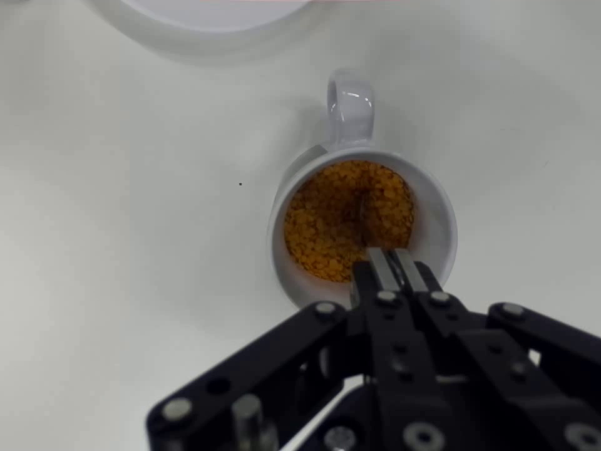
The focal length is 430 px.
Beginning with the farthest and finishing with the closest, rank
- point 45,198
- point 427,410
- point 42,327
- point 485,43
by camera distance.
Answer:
point 42,327, point 45,198, point 485,43, point 427,410

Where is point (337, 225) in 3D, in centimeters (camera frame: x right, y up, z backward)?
(2.1, 0.0, -24.5)

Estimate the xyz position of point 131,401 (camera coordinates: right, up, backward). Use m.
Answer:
(-0.130, -0.135, -0.329)

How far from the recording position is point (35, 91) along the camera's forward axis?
274 mm

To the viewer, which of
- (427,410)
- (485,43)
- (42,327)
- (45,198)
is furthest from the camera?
(42,327)

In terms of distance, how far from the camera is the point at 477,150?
0.286 m

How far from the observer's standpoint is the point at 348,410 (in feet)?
0.287

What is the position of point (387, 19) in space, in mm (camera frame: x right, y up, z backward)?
(54, 129, -266)

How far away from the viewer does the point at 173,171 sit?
0.287m

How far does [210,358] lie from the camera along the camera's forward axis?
1.056 feet

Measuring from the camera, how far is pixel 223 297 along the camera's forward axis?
1.017 ft

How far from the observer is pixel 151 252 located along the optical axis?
30.1cm

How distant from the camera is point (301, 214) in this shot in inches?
9.54

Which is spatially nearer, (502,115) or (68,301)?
(502,115)

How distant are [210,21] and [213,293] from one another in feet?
0.586

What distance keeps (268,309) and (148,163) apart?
132mm

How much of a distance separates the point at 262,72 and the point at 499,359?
230 mm

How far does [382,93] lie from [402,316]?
0.199 meters

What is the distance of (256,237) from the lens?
30.0 centimetres

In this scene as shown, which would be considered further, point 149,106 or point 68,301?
point 68,301

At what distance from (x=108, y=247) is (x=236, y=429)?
0.247 meters
